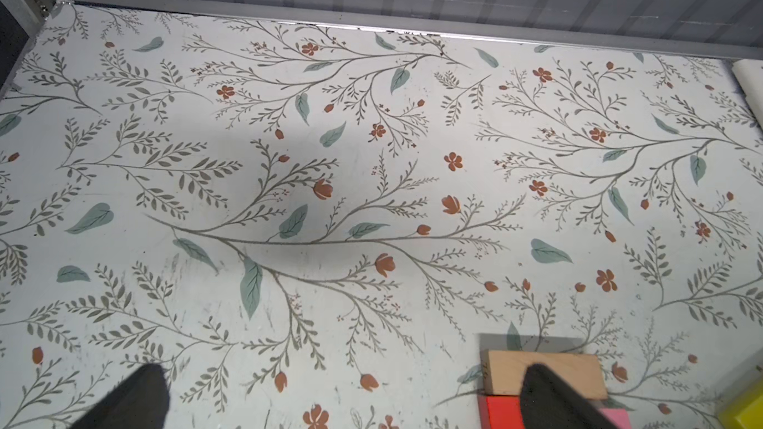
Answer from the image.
(1) Suppose the tan block seen at 576,368 stays put and the gripper edges left from the camera's view. Does the gap between them shrink?
Solution: no
(2) With pixel x increasing to the right, is the tan block seen at 576,368's x-coordinate minus the image centre's x negative or positive?
Solution: positive
